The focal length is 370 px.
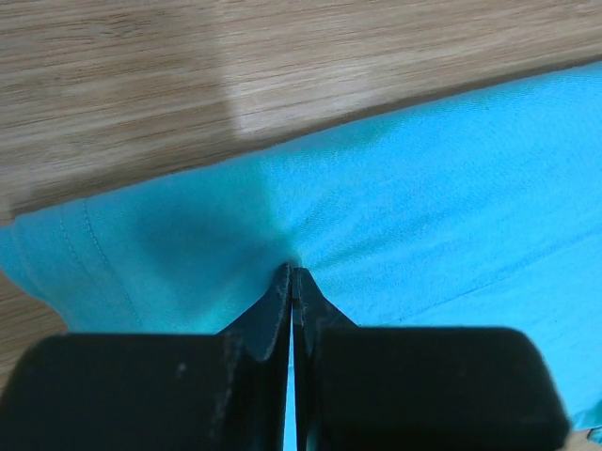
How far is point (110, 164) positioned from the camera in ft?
0.370

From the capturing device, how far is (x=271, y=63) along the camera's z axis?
4.54 inches

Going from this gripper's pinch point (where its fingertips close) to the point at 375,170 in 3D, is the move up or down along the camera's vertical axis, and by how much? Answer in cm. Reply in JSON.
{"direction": "up", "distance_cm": 4.1}

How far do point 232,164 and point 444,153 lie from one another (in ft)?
0.296

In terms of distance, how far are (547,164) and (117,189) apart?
0.194 meters

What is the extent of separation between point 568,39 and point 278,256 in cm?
14.7

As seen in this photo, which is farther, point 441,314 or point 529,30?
point 441,314

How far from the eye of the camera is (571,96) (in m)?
0.165

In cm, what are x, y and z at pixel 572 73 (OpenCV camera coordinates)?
(11.6, -6.6, 15.7)

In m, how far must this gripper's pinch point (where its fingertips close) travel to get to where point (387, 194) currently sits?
0.051

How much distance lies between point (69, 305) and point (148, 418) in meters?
0.116

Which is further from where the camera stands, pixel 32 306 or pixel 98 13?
pixel 32 306

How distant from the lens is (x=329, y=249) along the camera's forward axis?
0.155m

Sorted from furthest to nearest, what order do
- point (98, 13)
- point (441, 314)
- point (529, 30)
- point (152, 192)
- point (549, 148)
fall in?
1. point (441, 314)
2. point (549, 148)
3. point (529, 30)
4. point (152, 192)
5. point (98, 13)

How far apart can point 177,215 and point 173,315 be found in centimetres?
4.3

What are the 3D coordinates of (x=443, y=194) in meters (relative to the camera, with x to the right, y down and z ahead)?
(0.064, -0.015, 0.167)

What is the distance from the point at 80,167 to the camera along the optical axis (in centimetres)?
11.0

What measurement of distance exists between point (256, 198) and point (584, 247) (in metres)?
0.213

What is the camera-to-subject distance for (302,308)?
0.326ft

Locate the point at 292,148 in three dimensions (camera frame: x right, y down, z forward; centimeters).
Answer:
(-0.3, -2.7, 12.8)

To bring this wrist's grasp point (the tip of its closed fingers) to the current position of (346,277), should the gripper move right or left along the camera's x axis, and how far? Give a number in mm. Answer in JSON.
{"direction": "right", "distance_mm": 23}

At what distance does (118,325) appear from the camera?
0.438 feet

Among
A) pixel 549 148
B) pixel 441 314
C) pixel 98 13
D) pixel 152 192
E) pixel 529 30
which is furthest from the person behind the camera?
pixel 441 314

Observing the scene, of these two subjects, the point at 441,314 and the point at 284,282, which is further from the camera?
the point at 441,314

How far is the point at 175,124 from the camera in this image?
0.373 ft

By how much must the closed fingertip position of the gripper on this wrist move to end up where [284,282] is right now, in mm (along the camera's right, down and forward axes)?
(-3, 0, -24)

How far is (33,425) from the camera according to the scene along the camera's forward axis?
2.9 cm
